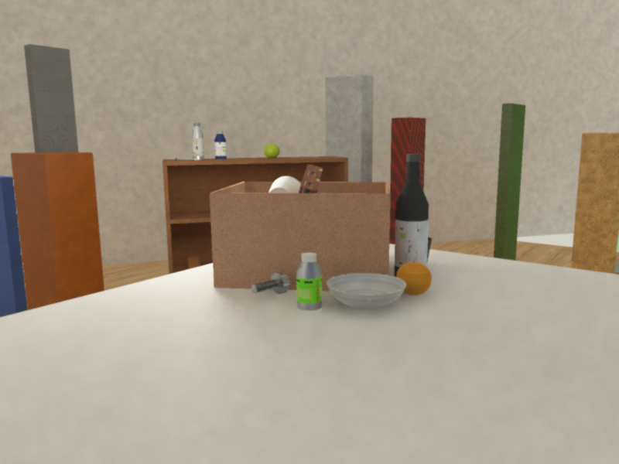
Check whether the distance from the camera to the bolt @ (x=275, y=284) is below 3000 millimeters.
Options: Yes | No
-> Yes
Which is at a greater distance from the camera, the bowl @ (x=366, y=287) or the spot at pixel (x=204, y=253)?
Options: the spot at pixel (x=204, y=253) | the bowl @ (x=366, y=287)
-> the spot at pixel (x=204, y=253)
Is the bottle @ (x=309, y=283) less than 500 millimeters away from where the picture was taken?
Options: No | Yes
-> No
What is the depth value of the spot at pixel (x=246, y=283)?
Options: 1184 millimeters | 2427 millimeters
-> 1184 millimeters
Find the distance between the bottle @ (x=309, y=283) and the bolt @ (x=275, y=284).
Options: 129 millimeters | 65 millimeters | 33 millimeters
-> 129 millimeters
